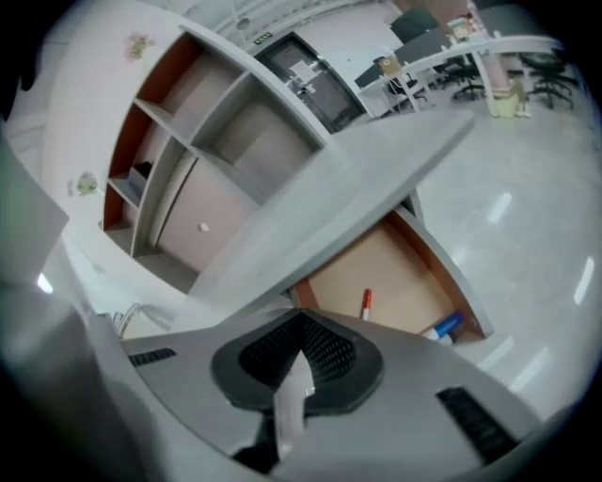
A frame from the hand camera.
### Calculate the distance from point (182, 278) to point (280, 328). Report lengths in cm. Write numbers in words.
Seventy-seven centimetres.

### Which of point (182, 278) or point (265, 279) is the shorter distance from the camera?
Point (265, 279).

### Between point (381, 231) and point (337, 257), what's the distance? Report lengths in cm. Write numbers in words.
Eight centimetres.

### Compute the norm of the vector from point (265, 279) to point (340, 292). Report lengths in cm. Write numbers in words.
Eleven centimetres.

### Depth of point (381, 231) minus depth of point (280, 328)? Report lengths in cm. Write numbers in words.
Ten centimetres.

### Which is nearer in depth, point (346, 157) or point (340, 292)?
Point (346, 157).

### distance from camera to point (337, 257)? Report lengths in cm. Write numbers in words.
Twenty-one centimetres.

